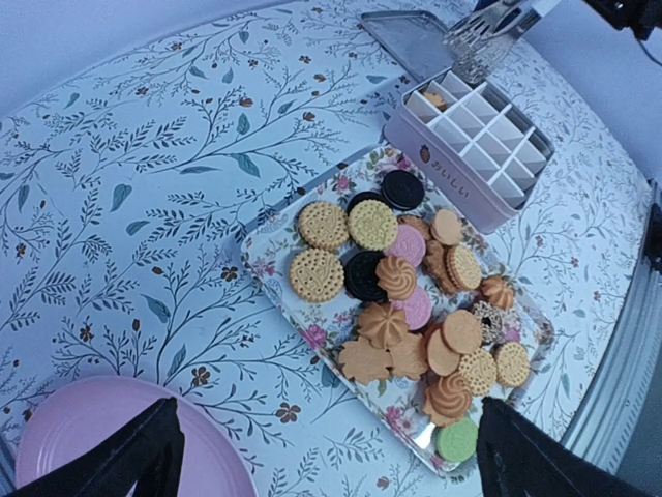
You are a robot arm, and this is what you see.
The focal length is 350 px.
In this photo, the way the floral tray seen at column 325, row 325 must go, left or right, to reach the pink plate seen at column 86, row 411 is left.
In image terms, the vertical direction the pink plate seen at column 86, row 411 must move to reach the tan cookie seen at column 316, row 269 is up.
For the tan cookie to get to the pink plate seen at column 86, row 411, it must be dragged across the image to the left.
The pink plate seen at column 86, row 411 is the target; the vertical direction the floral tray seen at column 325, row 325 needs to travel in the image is down.
